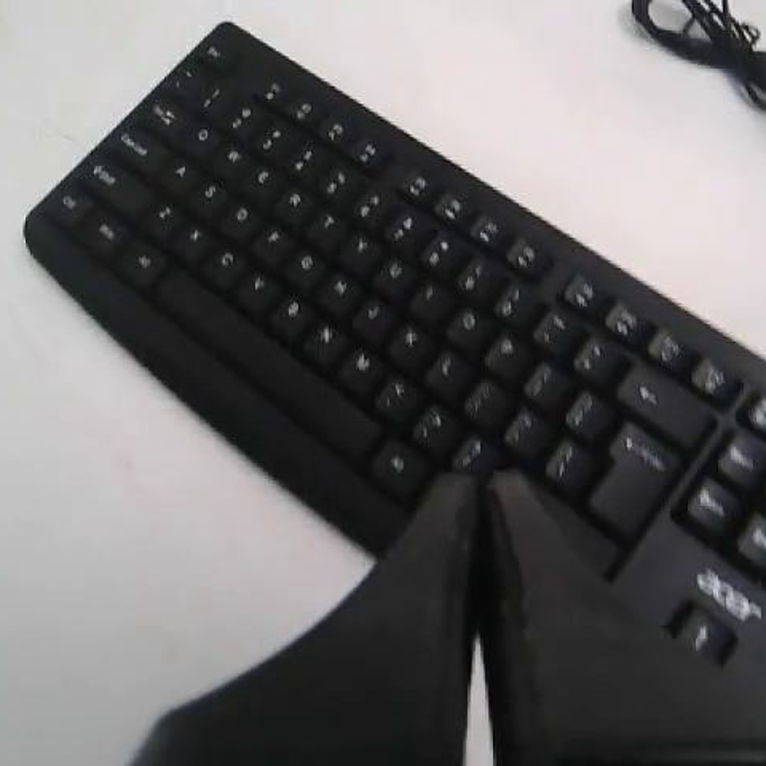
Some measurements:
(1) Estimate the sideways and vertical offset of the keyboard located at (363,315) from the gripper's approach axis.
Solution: Left by 4.1 centimeters, down by 2.3 centimeters.
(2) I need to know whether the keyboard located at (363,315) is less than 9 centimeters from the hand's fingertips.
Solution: No.
